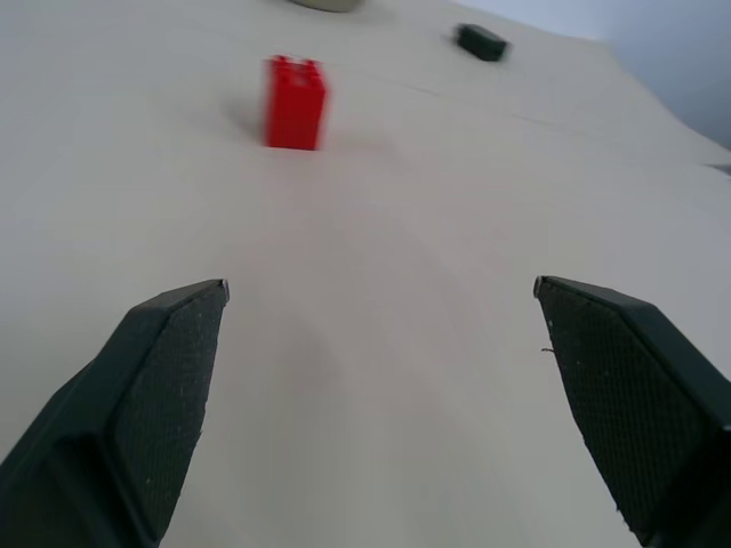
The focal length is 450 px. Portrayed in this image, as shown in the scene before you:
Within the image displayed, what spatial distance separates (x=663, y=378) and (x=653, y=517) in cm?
2.1

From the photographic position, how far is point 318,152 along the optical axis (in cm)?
25.8

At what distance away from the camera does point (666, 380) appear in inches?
2.44

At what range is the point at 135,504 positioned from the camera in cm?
6.2

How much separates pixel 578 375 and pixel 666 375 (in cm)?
2.3

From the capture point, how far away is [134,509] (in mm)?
62

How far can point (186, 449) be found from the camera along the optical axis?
79mm

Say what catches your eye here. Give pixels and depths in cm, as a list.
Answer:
- red cube (295, 103): 23.5 cm

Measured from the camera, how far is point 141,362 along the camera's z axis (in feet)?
0.208

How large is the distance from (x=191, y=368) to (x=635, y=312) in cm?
7.7

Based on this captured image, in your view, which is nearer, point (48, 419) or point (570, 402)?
point (48, 419)

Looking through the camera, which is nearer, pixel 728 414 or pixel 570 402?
pixel 728 414

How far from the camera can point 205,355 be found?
0.294ft

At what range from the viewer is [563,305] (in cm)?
9.1

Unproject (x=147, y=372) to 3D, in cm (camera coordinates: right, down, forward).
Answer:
(-3.0, 1.4, 6.5)

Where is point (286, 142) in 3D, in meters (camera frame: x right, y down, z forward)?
(-0.041, -0.073, 0.250)
